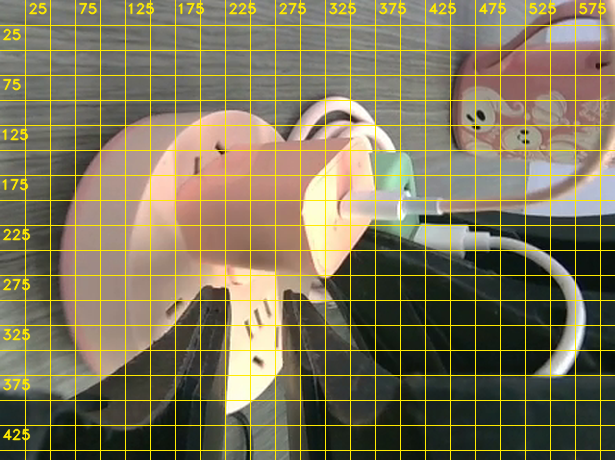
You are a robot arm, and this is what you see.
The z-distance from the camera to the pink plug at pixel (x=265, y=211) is 13.6 cm.
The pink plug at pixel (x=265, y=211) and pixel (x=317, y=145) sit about 2.7 cm from each other.
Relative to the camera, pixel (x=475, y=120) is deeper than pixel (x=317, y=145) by 25.8 cm.
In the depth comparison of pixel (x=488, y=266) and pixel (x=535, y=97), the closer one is pixel (x=488, y=266).
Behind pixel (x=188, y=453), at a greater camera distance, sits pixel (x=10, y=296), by 7.9 cm.
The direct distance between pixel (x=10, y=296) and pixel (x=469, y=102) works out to 34.7 cm.
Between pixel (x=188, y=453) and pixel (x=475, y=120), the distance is 38.3 cm.
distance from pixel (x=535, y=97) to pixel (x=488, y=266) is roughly 24.0 cm
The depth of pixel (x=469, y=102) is 40.6 cm.
